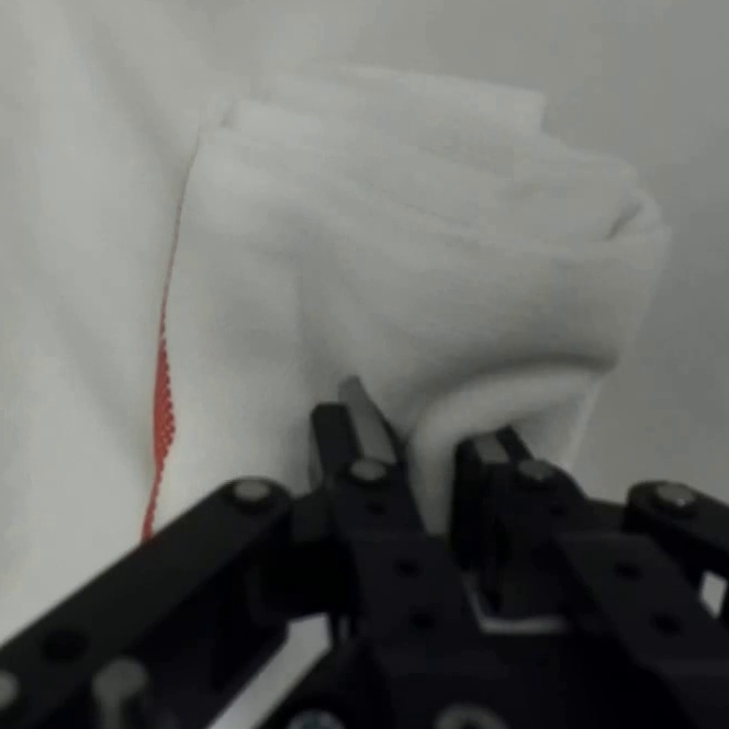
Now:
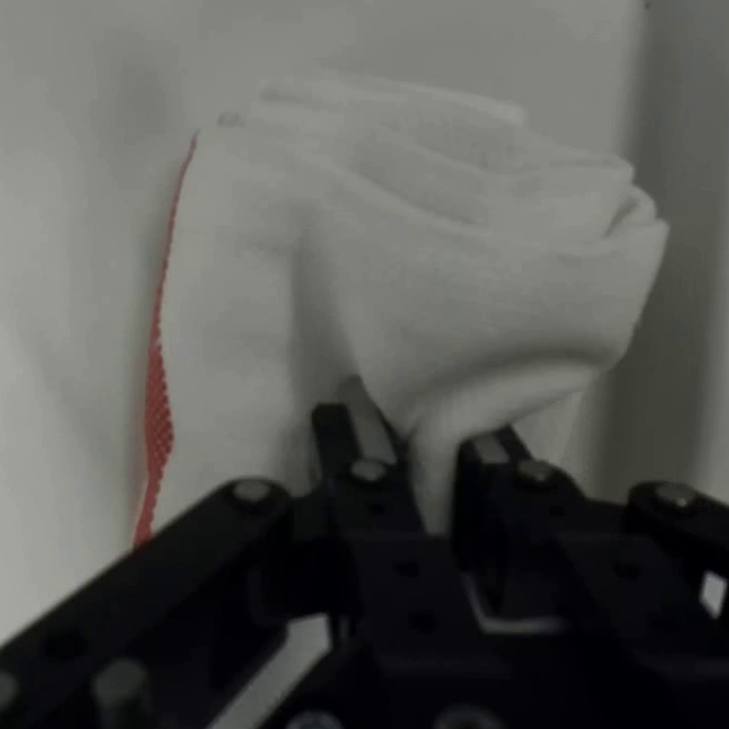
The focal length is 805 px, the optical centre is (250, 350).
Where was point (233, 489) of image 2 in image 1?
on the gripper
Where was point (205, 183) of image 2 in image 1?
moved
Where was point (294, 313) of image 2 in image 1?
moved
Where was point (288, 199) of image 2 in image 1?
moved
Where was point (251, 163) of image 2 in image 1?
moved
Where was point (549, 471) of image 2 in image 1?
on the gripper
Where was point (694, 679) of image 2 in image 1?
on the gripper
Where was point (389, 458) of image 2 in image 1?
on the gripper
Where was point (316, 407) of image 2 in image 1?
moved
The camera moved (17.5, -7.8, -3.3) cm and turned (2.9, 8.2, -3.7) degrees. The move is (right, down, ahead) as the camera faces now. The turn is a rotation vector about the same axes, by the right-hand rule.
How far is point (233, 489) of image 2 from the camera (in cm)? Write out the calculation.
In image 1: it moves with the camera, so can't triangulate
Depth ≈ 12.1 cm
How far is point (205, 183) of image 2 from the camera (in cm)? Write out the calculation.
In image 1: it moved, so can't triangulate
Depth ≈ 17.5 cm
